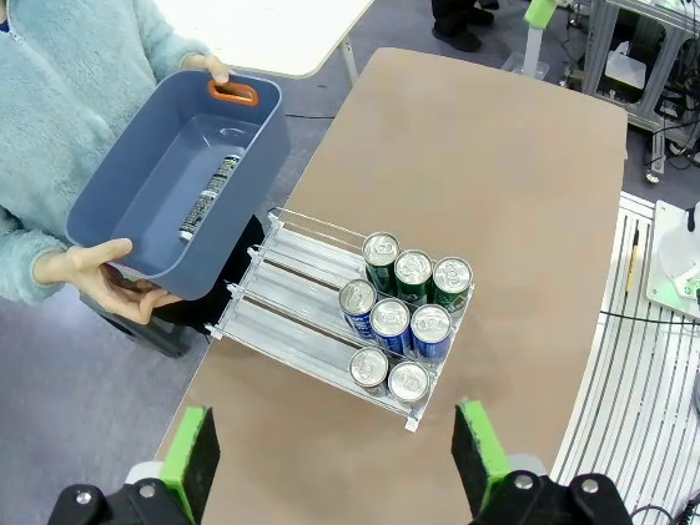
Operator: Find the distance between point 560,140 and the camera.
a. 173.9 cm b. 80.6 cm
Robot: b
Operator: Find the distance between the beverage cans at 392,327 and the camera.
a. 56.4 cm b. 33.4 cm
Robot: a
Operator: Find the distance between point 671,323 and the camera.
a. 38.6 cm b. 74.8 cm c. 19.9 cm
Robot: b
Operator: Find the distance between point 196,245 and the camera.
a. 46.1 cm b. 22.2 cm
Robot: a
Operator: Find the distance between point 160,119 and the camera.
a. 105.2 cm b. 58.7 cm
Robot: b
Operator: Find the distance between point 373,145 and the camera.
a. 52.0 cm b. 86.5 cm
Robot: b
